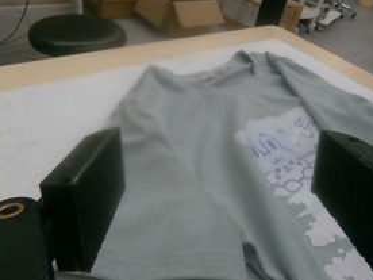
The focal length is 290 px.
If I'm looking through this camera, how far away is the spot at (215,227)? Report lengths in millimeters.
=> 213 millimeters
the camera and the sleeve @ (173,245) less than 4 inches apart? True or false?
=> False
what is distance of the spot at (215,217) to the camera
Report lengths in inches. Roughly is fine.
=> 9 inches
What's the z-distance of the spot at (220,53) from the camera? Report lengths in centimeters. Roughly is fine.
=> 47 centimeters
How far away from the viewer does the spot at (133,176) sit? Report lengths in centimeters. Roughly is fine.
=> 25 centimeters
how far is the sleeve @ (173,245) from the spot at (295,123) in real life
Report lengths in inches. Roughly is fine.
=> 9 inches
